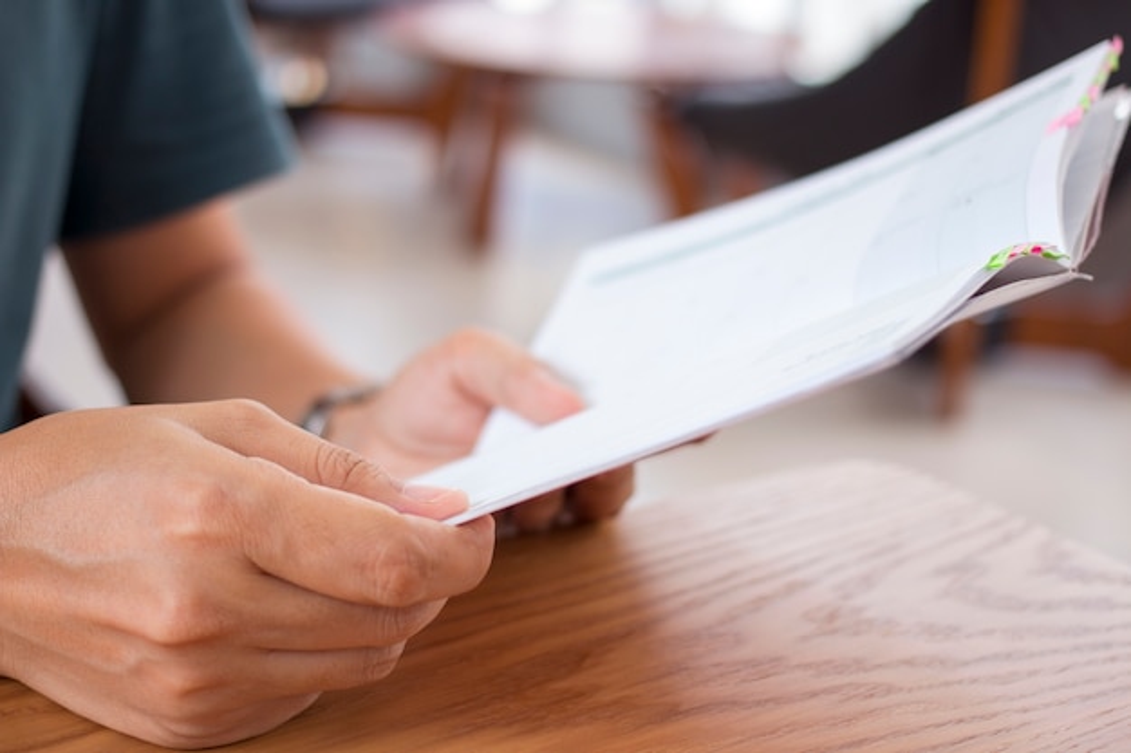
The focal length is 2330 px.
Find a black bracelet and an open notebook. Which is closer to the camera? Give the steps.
Black bracelet: at (333, 403), depth ≈ 102.2 cm
Open notebook: at (810, 278), depth ≈ 83.7 cm
Comparison: 83.7 < 102.2
Closer to the camera: open notebook
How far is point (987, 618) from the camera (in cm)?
83.6
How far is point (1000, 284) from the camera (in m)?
0.73
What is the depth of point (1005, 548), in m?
0.89
